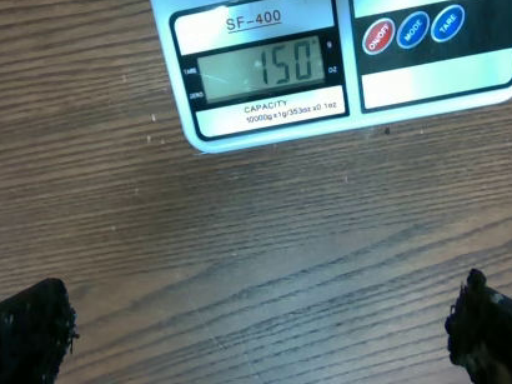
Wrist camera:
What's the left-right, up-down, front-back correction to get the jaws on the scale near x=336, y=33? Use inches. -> 1.1 in right, 1.8 in up, 4.1 in forward
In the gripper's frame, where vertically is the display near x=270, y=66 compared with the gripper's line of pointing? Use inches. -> 1.2 in up
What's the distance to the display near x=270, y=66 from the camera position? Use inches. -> around 6.8 in
